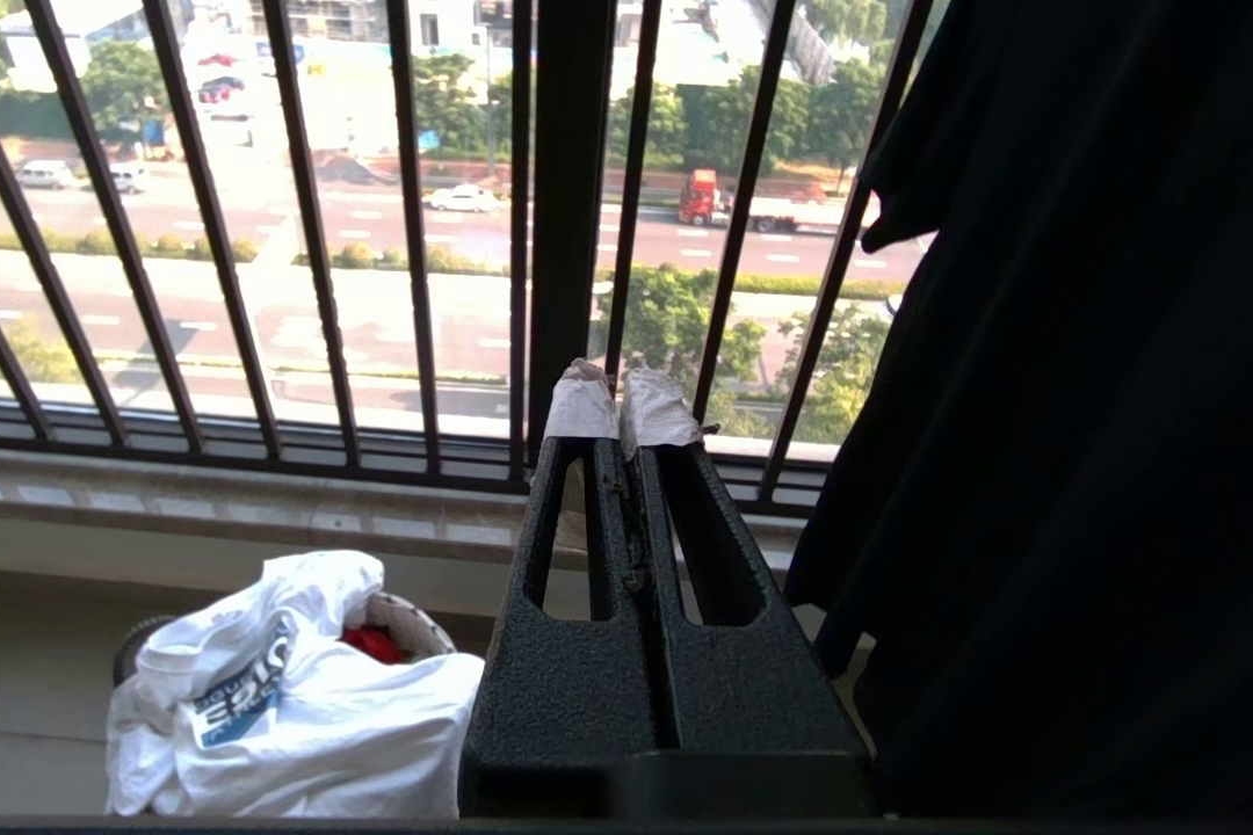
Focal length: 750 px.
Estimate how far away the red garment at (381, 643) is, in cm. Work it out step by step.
Actual span ≈ 7.3 cm
Edge pixels: (354, 629), (404, 656)
Span in the image = √((404 - 354)² + (656 - 629)²) = 57 px
Distance from the camera = focal length × actual span / span in the image = 750 × 7.3 / 57 = 96.1 cm
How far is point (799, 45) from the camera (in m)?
0.758
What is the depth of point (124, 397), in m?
1.224
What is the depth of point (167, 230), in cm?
98.3
